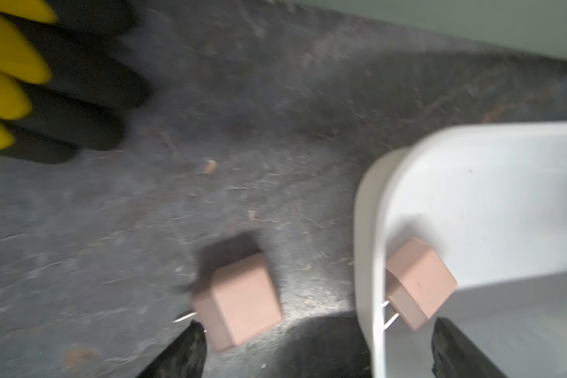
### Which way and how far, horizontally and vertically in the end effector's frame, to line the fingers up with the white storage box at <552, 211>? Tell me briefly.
Move 7.9 inches to the right and 1.0 inches down.

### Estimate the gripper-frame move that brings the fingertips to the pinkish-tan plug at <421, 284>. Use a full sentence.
It's 2.9 inches to the right, 1.7 inches down and 2.9 inches forward.

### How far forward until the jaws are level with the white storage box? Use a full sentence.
Along where the gripper points, the separation between its tips and the white storage box is 5.2 inches.

